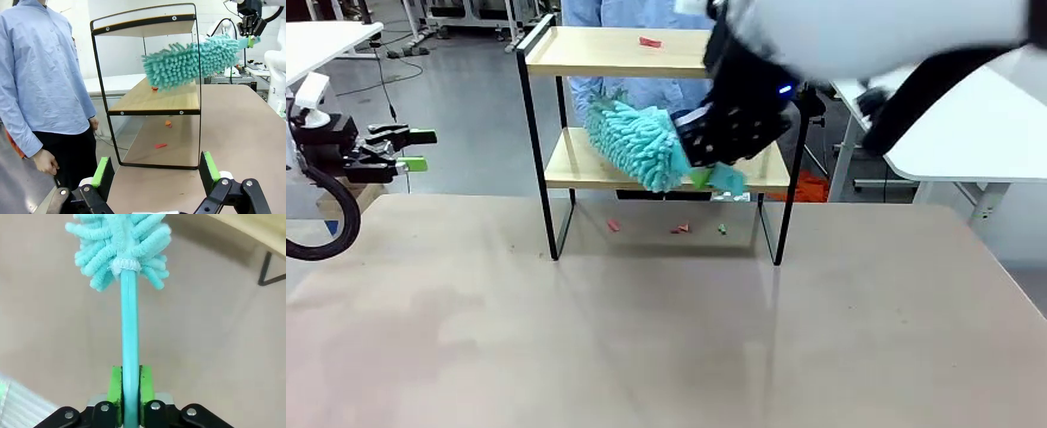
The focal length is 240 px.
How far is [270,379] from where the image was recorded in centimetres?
39.5

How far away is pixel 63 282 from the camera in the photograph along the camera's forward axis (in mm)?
457

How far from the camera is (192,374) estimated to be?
420mm

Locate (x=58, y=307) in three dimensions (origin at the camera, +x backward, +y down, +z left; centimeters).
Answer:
(-46.0, -2.7, 17.0)

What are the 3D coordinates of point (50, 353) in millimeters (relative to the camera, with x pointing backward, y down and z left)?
(-465, 69, 190)

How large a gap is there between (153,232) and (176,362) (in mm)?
321

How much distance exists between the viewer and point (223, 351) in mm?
410

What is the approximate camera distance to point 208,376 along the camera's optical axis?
0.41 meters

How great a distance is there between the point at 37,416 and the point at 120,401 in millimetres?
465

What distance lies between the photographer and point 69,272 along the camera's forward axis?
0.45 meters

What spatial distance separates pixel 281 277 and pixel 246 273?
7.0cm

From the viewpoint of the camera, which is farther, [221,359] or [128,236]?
[221,359]

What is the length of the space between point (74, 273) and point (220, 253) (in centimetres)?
28.1

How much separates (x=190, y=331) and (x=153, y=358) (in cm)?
8.2

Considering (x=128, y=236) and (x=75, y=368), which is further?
(x=75, y=368)

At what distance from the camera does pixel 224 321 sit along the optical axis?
40.8 centimetres

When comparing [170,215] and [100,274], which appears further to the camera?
[170,215]

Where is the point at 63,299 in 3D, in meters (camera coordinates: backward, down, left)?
(-0.458, -0.042, 0.158)

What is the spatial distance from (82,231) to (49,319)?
367 millimetres

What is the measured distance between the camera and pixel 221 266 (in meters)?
0.41

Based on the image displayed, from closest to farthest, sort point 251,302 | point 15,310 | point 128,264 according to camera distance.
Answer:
1. point 128,264
2. point 251,302
3. point 15,310

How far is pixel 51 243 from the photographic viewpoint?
459mm

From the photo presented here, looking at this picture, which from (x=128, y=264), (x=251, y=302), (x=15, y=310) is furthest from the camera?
(x=15, y=310)
